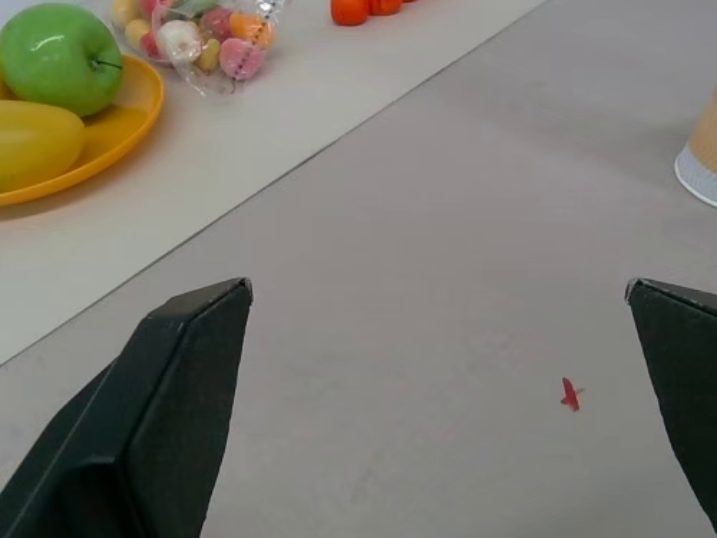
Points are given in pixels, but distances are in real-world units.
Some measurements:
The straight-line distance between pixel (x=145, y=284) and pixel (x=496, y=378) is nineteen centimetres.
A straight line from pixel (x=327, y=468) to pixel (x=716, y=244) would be twenty-four centimetres long.
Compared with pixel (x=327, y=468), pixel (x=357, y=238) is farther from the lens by nine centimetres.
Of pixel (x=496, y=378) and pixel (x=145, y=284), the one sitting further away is pixel (x=145, y=284).
